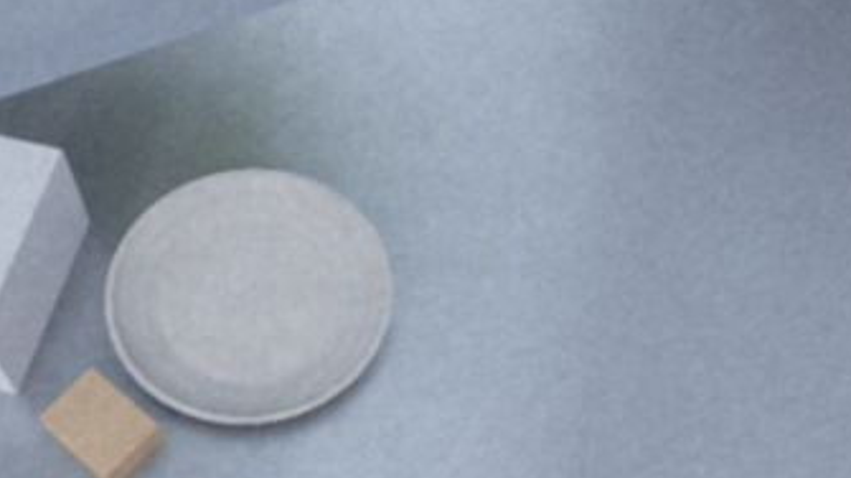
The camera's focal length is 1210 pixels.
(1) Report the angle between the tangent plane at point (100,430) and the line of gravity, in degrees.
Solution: 90°
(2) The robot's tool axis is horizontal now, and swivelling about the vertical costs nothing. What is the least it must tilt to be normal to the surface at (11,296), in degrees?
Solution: 1°
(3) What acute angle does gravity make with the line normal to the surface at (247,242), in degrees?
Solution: 0°
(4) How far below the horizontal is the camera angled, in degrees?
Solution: 59°
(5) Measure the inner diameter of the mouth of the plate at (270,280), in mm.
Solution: 164 mm
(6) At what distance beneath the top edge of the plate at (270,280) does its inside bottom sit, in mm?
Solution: 12 mm
